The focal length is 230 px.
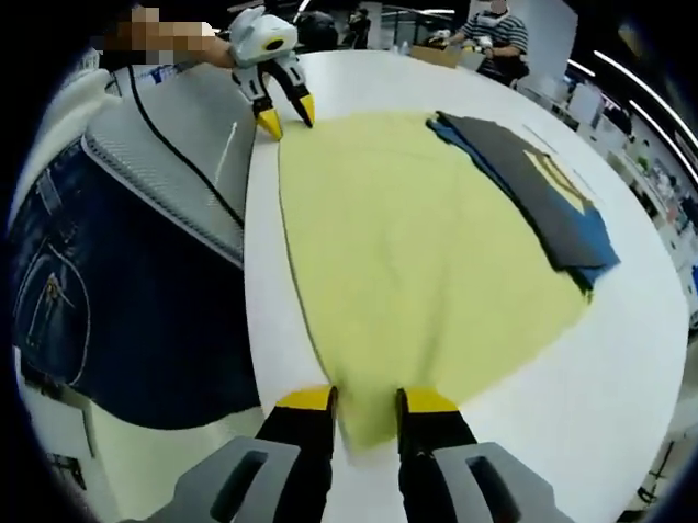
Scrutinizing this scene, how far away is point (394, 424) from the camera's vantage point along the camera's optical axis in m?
0.101

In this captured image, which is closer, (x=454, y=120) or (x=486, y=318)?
(x=486, y=318)

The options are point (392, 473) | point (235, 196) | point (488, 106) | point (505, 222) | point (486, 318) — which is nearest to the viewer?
point (392, 473)

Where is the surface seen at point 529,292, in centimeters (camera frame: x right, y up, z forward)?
(13.3, -2.0, 13.4)

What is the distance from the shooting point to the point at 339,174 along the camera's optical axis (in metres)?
0.212

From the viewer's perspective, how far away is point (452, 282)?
14.3 centimetres

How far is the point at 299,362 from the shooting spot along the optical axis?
12.4 cm

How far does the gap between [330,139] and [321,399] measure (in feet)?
0.873

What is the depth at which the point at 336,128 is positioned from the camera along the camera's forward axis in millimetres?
273

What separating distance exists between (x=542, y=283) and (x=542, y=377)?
0.075 m

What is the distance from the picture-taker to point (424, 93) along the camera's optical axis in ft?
1.266

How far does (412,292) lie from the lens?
14.2cm

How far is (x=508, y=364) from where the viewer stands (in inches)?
4.32

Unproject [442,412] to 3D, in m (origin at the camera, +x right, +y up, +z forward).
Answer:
(0.037, -0.061, 0.074)

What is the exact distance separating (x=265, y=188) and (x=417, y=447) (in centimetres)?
23.2

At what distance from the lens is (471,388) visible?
106 mm

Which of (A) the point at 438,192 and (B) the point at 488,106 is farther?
(B) the point at 488,106

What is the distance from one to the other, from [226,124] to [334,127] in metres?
0.152

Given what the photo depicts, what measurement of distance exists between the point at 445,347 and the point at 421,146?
0.222 metres

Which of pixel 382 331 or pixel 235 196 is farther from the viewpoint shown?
pixel 235 196

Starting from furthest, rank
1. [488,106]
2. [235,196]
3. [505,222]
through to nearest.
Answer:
[488,106] → [235,196] → [505,222]

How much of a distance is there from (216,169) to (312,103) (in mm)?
165

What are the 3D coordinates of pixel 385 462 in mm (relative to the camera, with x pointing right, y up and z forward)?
(18, -106, 89)
